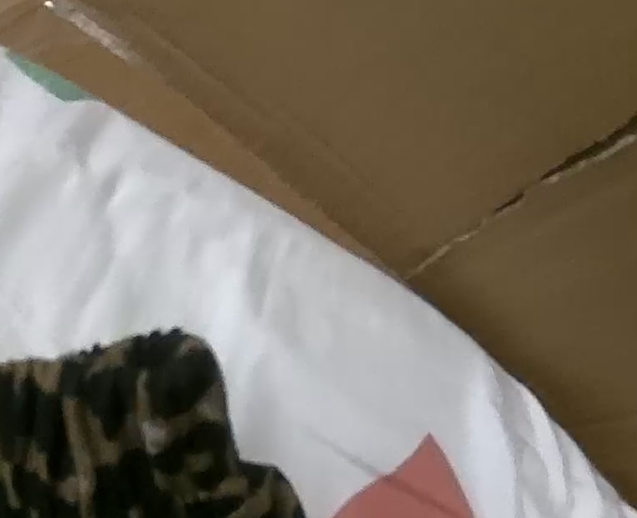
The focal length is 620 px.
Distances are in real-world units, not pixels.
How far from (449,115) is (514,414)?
0.409ft

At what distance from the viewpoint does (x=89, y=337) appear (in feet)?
0.536

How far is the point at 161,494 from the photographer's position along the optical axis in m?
0.127

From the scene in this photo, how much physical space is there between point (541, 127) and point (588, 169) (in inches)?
0.91

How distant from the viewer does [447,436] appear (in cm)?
22.0

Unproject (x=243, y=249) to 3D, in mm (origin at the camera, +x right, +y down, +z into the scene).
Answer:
(-25, -3, 209)

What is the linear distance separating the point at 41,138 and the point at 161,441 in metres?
0.112

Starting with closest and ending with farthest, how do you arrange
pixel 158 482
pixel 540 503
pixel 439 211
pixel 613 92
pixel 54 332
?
pixel 158 482 < pixel 54 332 < pixel 613 92 < pixel 540 503 < pixel 439 211

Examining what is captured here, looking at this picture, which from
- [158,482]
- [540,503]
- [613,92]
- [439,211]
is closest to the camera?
[158,482]

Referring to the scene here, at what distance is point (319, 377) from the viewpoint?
0.203m

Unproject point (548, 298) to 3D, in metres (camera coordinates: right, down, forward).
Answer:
(0.103, 0.015, 0.264)

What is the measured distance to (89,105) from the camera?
200 mm

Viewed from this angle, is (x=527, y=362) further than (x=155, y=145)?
Yes

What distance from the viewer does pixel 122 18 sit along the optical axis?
9.93 inches

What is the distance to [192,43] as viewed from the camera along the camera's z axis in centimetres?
26.6

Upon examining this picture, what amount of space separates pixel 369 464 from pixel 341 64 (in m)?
0.155

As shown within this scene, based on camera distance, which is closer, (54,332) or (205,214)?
(54,332)

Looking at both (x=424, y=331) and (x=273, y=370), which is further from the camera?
(x=424, y=331)

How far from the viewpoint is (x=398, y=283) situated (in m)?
0.243

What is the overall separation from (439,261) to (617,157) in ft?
0.330

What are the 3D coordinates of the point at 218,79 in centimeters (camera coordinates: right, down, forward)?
(-4.3, -8.1, 26.5)

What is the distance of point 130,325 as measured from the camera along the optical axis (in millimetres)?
173

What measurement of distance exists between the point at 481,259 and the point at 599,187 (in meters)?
0.069
